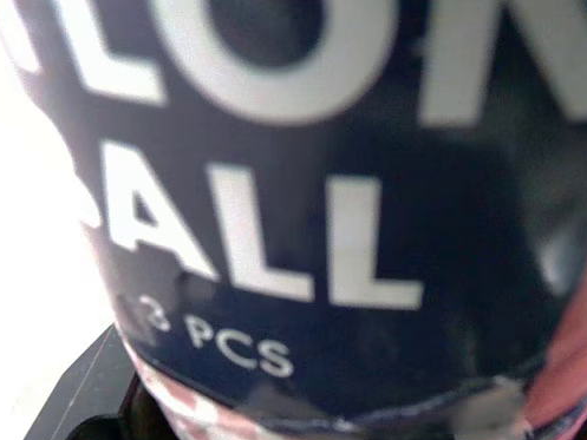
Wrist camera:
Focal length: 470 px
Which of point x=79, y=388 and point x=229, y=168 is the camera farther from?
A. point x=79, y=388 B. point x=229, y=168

A. point x=79, y=388

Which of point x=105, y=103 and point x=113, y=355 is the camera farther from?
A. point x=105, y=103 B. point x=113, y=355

B. point x=113, y=355

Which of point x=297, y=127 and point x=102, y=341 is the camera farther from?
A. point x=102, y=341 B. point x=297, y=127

A. point x=102, y=341

